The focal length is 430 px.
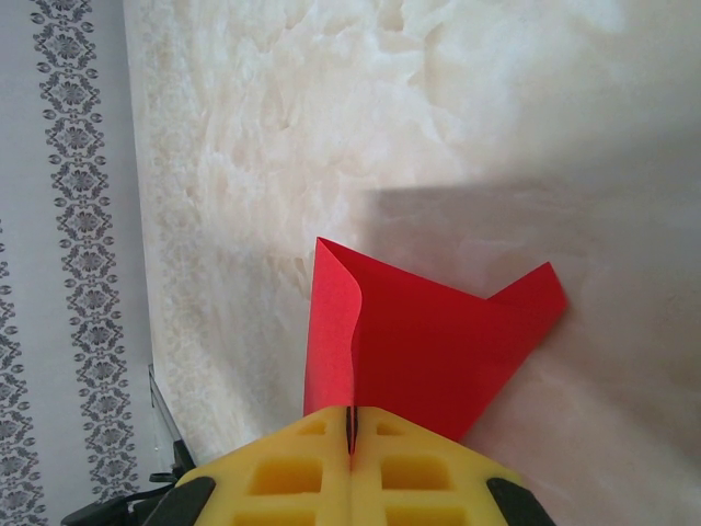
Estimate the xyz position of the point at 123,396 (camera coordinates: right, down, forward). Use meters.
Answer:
(-0.375, 0.211, 0.703)

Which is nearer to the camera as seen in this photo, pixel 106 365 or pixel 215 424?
pixel 215 424

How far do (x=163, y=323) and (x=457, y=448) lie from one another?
0.554 m

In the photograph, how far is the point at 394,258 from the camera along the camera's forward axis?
0.505ft

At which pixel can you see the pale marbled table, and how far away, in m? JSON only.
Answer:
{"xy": [526, 132], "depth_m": 0.106}

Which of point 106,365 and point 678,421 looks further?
point 106,365

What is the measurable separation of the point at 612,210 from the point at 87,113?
703mm

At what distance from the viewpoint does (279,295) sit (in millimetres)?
240

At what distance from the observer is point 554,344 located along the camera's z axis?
106 mm

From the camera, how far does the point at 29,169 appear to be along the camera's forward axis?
582 millimetres

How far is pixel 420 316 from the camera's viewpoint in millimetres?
116

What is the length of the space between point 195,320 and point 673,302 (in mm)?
390

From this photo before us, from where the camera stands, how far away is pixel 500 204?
11.5cm

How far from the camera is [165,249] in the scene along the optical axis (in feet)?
1.618

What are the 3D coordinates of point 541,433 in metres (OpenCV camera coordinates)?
(0.050, 0.043, 0.111)

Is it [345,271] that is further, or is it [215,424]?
[215,424]

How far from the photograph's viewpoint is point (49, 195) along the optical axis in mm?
600

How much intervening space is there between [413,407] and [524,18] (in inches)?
4.15
